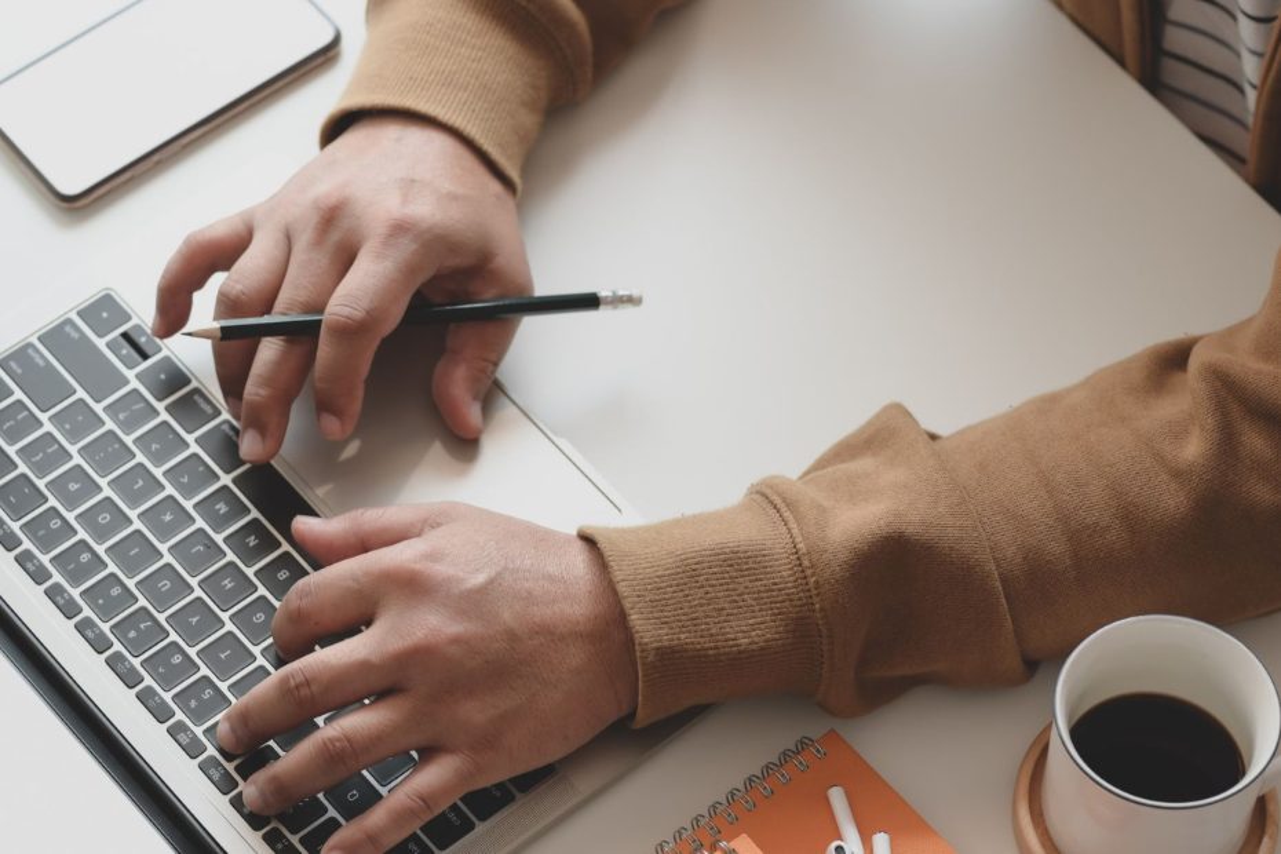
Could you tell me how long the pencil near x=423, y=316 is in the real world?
0.180 m.
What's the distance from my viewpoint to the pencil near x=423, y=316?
Roughly 0.963 m from the viewpoint.
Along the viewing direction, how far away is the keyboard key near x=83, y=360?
Its depth is about 0.962 m.
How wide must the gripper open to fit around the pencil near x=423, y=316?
I'd say 0.007 m.
